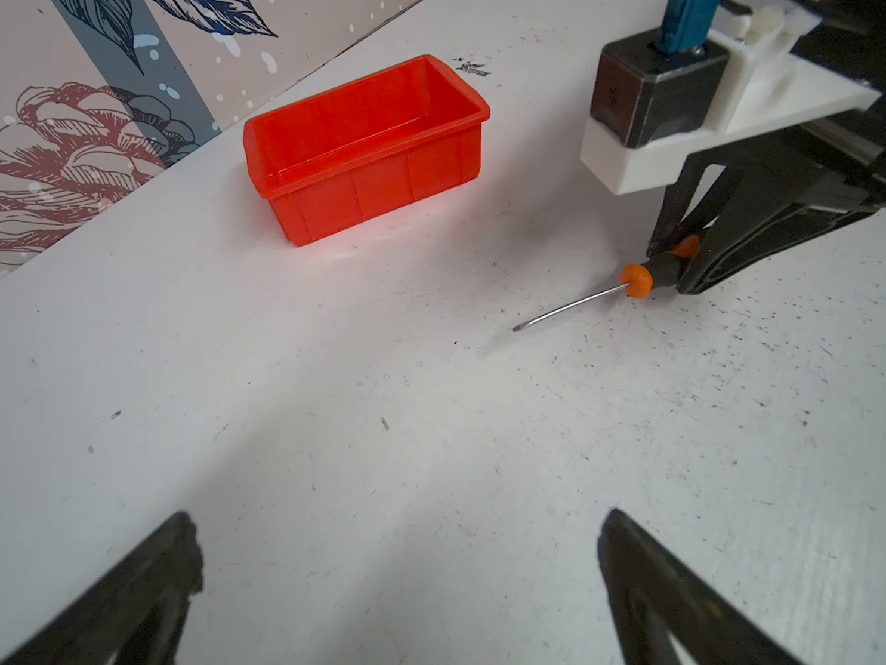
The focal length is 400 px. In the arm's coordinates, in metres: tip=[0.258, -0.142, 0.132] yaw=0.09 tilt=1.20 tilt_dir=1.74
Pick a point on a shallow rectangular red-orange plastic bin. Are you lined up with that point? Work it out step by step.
Shallow rectangular red-orange plastic bin: pixel (410, 159)
Going straight down, the gripper lands at: (443, 605)
Gap right in the picture: about 0.003 m
Gap up in the picture: about 0.272 m
Picture right, in the arm's axes = (cos(yaw), sin(yaw)) = (cos(0.09), sin(0.09)) = (0.996, 0.090)
Picture up, in the arm's axes = (-sin(yaw), cos(yaw)) = (-0.090, 0.996)
Move = gap right * picture right + gap up * picture up = 0.003 * (0.996, 0.090) + 0.272 * (-0.090, 0.996) = (-0.021, 0.271) m
New position = tip + move = (0.258, -0.142) + (-0.021, 0.271) = (0.237, 0.129) m
Length of the move = sqrt((-0.021)^2 + 0.271^2) = 0.272 m
Lined up (within 0.02 m)? 0.272 >= 0.02, so no
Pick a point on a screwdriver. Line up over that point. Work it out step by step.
Screwdriver: pixel (660, 273)
Going straight down, the gripper lands at: (443, 605)
Gap right in the picture: about 0.140 m
Gap up in the picture: about 0.136 m
Picture right, in the arm's axes = (cos(yaw), sin(yaw)) = (cos(0.09), sin(0.09)) = (0.996, 0.090)
Picture up, in the arm's axes = (-sin(yaw), cos(yaw)) = (-0.090, 0.996)
Move = gap right * picture right + gap up * picture up = 0.140 * (0.996, 0.090) + 0.136 * (-0.090, 0.996) = (0.127, 0.148) m
New position = tip + move = (0.258, -0.142) + (0.127, 0.148) = (0.385, 0.006) m
Length of the move = sqrt(0.127^2 + 0.148^2) = 0.195 m
Lined up already (within 0.02 m)? 0.195 >= 0.02, so no
